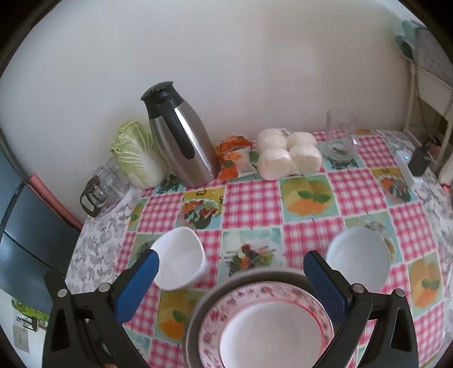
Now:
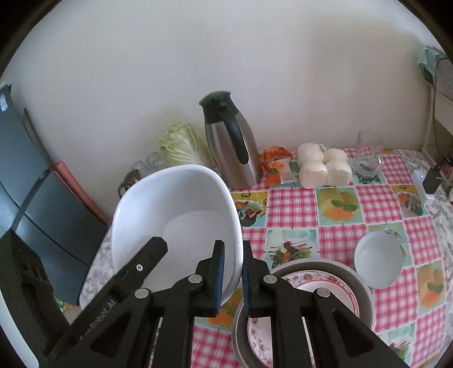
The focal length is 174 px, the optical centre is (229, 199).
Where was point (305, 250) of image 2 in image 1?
[267, 253]
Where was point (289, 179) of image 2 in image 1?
[248, 170]
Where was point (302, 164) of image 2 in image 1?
[261, 152]
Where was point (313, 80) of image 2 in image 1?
[271, 59]
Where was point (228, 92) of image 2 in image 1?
[171, 82]
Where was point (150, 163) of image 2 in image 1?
[110, 167]
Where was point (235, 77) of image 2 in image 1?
[185, 66]
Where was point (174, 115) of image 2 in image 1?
[128, 114]
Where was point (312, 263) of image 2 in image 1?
[271, 273]
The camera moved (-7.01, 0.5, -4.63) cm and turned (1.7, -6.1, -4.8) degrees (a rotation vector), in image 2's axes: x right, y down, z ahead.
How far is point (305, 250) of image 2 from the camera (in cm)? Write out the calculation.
In image 1: (267, 253)
Lens distortion: too large to triangulate
Depth ≈ 33.1 cm
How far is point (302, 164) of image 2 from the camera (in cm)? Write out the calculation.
In image 1: (261, 152)
Lens distortion: too large to triangulate
Depth ≈ 41.8 cm
